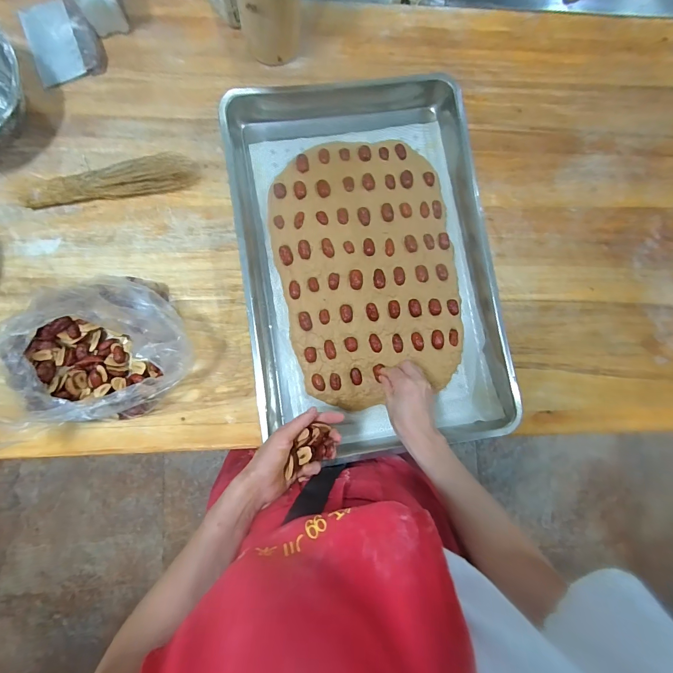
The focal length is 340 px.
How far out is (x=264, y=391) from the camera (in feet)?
1.669

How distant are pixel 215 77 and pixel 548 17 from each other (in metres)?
0.672

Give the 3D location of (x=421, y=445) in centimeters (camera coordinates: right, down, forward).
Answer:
(10.6, 13.6, 43.1)

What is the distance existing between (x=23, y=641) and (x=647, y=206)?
2358 millimetres

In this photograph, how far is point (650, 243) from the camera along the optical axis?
2.107ft

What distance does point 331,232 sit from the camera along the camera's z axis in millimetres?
559

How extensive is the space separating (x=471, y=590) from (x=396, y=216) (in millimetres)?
497

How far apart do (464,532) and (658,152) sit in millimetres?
814

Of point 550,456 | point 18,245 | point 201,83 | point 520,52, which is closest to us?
point 18,245

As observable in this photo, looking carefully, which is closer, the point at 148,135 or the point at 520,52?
the point at 148,135

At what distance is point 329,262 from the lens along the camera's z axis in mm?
556

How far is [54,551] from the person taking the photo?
1321 mm

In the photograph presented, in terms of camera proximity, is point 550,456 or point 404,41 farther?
point 550,456

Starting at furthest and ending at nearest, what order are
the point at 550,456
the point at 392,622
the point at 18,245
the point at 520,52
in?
the point at 550,456, the point at 520,52, the point at 18,245, the point at 392,622

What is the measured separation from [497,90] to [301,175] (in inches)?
16.72

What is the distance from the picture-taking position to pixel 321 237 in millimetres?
558

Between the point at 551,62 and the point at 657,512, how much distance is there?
168.8 centimetres

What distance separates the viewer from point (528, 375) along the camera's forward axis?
610 millimetres

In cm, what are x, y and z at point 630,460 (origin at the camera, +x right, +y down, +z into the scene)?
(118.1, 49.7, 137.8)

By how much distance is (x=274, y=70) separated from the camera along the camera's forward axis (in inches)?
24.21

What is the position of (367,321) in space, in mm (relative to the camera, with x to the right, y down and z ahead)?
(50, -24, 551)

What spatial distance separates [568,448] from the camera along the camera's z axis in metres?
1.405
